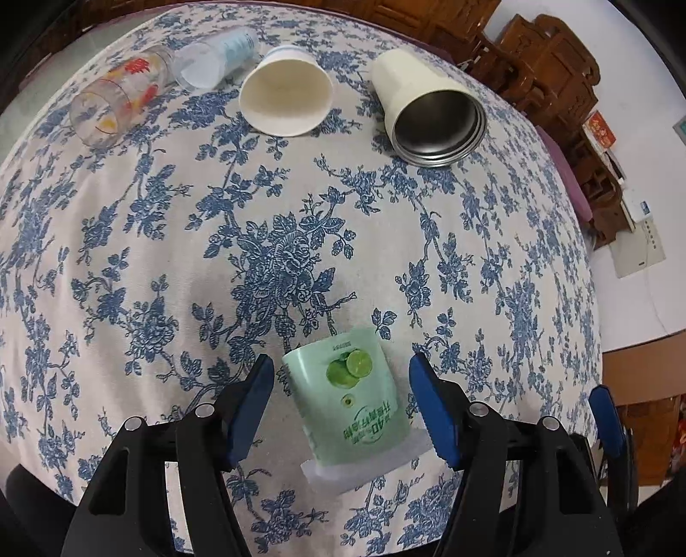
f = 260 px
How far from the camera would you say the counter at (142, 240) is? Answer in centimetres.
12.9 cm.

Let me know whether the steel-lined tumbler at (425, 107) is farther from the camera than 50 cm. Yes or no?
No.

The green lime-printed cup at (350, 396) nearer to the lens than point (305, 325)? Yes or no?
Yes.

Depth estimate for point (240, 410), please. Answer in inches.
3.2 in.

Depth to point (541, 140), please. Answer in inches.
18.4 in.

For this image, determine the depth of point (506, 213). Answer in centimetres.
25.8 cm.

